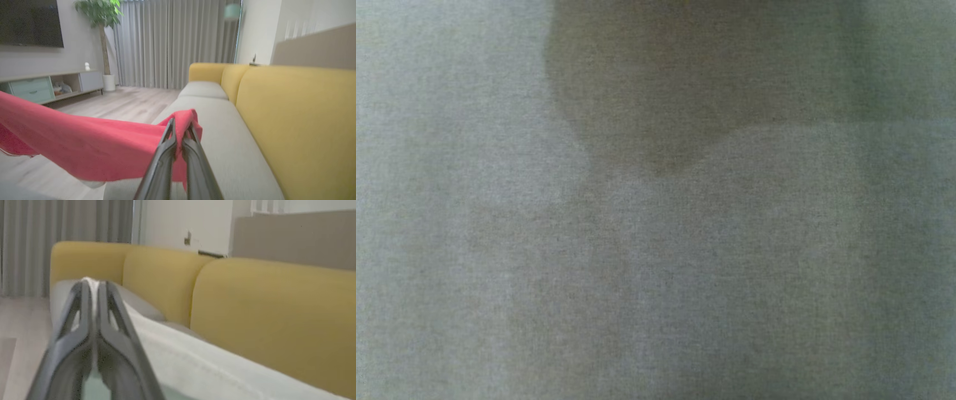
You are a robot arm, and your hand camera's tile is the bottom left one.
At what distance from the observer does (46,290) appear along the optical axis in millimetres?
3194

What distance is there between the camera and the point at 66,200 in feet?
10.179

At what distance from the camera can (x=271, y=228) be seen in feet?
5.155

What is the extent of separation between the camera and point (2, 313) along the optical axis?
242.2 centimetres

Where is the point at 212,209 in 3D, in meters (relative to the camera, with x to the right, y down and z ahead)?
(0.208, -0.559, 1.984)

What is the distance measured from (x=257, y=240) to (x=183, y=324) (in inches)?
21.48

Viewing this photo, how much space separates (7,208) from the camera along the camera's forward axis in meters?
2.852

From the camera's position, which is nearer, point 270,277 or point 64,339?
point 64,339

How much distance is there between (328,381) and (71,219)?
114.09 inches

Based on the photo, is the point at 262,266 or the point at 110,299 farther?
the point at 262,266

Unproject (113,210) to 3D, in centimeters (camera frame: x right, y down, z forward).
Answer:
(-69.7, -99.4, 334.5)

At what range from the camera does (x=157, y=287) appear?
192.7 cm

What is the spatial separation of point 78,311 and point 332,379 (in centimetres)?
92.8

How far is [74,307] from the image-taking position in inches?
3.60

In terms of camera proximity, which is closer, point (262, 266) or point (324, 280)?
point (324, 280)

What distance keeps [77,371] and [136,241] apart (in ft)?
11.143

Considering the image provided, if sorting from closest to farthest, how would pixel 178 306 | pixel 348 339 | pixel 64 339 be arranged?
pixel 64 339 < pixel 348 339 < pixel 178 306

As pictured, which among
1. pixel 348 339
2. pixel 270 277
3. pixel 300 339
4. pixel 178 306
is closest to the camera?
pixel 348 339

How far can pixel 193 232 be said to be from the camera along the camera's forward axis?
7.202ft

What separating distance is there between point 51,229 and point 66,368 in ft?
11.090

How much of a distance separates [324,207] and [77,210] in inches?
93.89

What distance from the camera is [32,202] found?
2950mm

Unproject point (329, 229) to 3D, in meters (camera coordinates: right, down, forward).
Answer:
(0.546, -0.266, 1.303)
